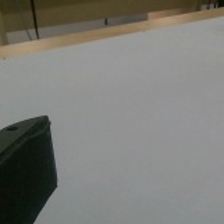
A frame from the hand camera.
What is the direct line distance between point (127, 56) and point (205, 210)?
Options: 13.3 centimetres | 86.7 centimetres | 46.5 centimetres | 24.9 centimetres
24.9 centimetres
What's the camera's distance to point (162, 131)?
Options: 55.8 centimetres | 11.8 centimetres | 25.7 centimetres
25.7 centimetres
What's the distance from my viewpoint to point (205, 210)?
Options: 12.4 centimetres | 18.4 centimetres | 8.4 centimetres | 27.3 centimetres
18.4 centimetres
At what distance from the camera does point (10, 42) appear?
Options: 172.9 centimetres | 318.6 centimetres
172.9 centimetres
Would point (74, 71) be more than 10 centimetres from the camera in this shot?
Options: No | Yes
Yes
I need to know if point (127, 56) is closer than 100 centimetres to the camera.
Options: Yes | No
Yes
